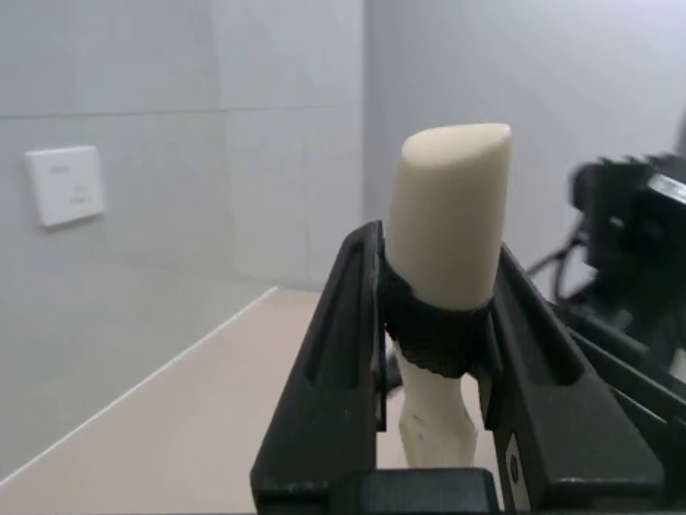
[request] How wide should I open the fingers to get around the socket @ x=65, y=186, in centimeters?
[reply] Approximately 8.7 cm.
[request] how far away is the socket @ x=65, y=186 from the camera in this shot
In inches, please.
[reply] 22.9 in.
